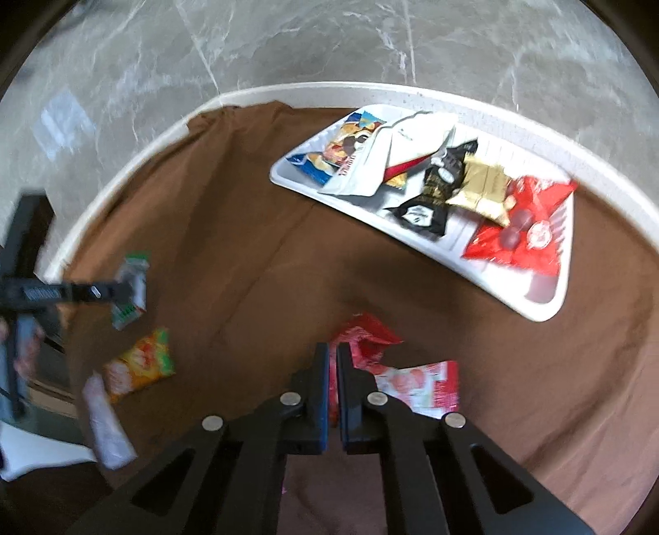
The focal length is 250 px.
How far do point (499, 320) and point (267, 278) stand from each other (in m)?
0.181

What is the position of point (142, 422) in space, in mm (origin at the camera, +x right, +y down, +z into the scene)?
(-172, 126, 157)

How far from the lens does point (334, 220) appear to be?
21.8 cm

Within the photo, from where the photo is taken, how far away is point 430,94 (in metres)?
0.223

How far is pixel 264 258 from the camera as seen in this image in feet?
0.703

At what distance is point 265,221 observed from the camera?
0.237 meters

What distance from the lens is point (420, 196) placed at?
0.174 meters

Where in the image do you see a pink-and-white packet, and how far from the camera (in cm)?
[420,387], 12.9 cm

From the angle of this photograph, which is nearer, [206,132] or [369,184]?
[369,184]

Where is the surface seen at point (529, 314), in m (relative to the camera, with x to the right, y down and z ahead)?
(0.121, 0.018, 0.118)

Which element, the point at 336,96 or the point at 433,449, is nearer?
the point at 433,449

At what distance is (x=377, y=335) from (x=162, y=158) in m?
0.510

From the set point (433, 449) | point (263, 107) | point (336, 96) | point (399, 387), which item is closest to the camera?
point (433, 449)

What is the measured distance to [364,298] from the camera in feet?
0.582

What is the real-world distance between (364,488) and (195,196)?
14.36 inches

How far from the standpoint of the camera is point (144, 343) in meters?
0.182

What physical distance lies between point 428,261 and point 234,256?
0.557 ft

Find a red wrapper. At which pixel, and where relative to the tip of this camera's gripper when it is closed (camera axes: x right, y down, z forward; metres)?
(367,337), offset (0.022, -0.003, 0.029)

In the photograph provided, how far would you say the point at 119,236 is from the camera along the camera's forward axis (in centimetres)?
30.4
